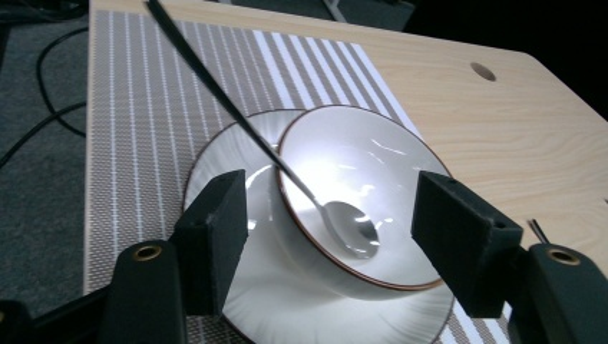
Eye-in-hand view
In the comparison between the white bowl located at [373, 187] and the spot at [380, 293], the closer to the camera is the spot at [380, 293].
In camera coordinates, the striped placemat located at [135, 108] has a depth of 23.6 centimeters.
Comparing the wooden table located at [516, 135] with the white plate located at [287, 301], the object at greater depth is the wooden table.
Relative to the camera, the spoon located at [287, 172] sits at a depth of 15.1 centimeters.
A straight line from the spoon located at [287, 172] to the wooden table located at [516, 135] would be 40.6 centimeters long.
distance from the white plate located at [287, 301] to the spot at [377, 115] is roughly 12.6 centimeters
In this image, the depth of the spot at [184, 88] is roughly 26.5 centimeters.
